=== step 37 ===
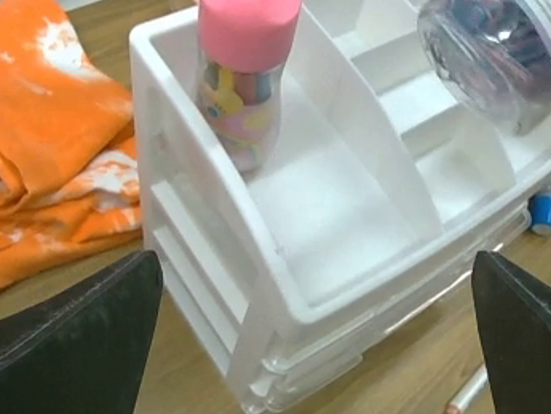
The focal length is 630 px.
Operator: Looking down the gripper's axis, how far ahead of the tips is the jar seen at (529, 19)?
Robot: ~8.9 centimetres.
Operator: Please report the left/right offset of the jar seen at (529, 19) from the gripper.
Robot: 6.7 centimetres right.
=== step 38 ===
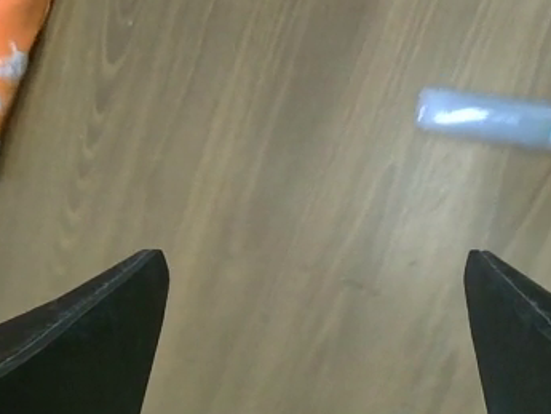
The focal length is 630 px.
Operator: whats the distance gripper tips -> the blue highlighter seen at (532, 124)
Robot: ~21.4 centimetres.
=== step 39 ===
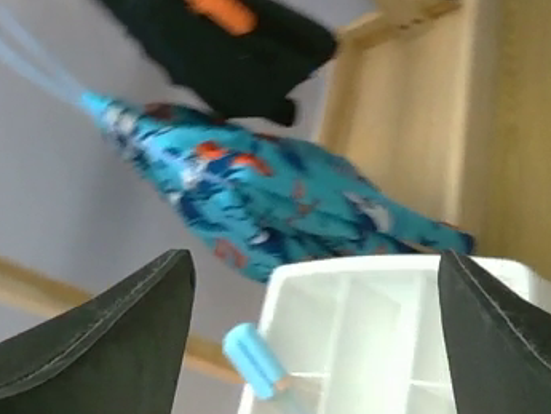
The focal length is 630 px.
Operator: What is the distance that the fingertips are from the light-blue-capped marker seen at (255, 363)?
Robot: ~23.8 centimetres.
